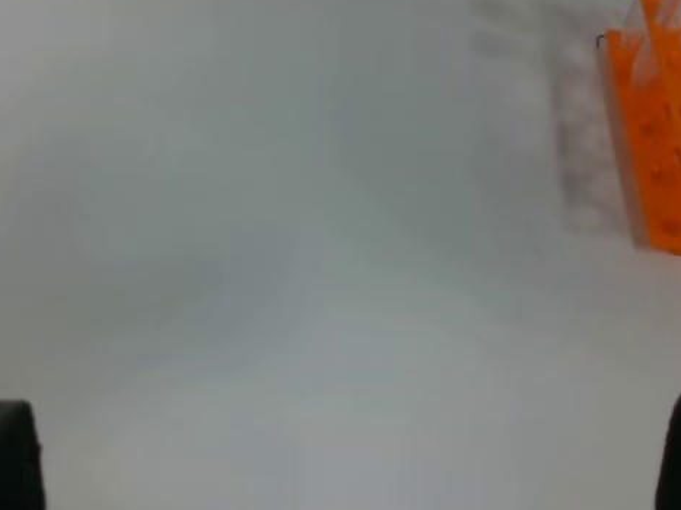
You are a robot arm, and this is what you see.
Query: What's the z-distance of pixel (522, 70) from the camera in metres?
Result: Its depth is about 0.533 m.
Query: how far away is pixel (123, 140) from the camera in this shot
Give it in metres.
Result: It's 0.472 m away.
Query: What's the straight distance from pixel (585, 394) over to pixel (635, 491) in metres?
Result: Roughly 0.047 m.
